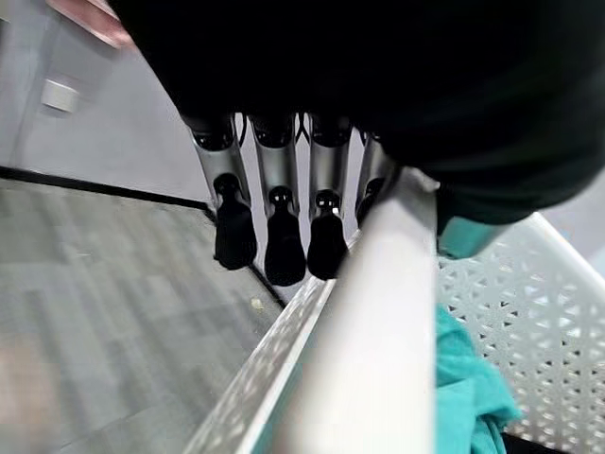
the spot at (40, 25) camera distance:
31 inches
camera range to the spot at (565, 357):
7 inches
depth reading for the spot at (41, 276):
32 inches
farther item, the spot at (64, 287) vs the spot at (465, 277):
The spot at (64, 287)
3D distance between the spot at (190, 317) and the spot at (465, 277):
38 inches
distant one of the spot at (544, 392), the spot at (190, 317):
The spot at (190, 317)
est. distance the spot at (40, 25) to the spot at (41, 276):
27 inches
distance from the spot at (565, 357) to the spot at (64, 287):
41 inches
